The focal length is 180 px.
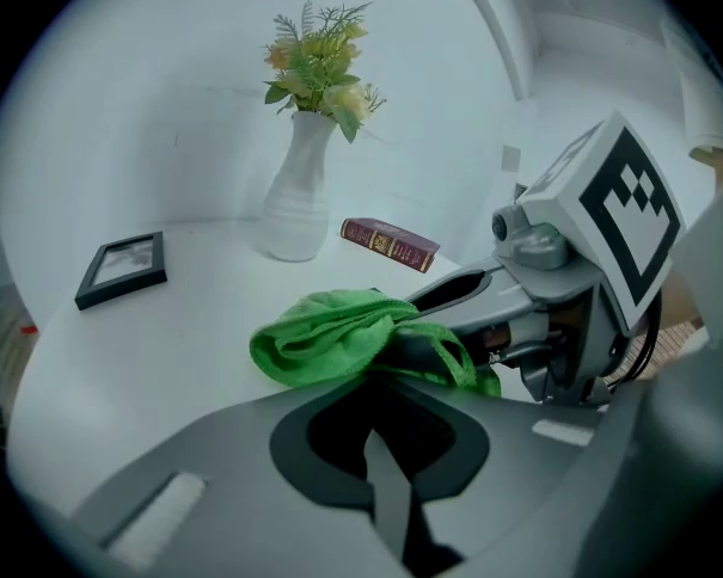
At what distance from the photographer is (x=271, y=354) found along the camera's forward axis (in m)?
0.094

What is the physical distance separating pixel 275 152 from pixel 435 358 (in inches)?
18.67

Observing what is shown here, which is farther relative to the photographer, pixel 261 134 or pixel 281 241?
pixel 261 134

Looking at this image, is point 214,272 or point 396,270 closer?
point 214,272

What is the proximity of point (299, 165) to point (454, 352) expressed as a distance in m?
0.252

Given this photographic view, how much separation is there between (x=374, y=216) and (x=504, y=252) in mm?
557

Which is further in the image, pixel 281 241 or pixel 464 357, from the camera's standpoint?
pixel 281 241

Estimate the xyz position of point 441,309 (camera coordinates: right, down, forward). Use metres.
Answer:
(0.044, 0.012, 0.095)

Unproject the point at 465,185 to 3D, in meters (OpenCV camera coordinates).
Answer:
(0.603, -0.610, 0.878)

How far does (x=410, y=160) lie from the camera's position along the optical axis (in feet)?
1.825

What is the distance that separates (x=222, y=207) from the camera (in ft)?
1.044

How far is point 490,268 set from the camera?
0.104 meters

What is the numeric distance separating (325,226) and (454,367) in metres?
0.245

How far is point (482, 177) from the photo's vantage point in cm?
96.4

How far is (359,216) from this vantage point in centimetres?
56.4

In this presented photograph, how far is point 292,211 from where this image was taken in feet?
0.692

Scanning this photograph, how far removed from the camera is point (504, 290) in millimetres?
74

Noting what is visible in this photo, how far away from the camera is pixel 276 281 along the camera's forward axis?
204 millimetres

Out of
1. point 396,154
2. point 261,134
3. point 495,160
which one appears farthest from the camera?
point 495,160

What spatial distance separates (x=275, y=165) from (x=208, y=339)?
0.398 metres

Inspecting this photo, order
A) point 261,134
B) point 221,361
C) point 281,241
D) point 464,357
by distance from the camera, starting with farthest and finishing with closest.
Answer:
point 261,134 → point 281,241 → point 221,361 → point 464,357

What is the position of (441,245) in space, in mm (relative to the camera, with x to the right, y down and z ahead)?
(496, -273, 1043)

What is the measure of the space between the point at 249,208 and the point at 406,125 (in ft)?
1.801
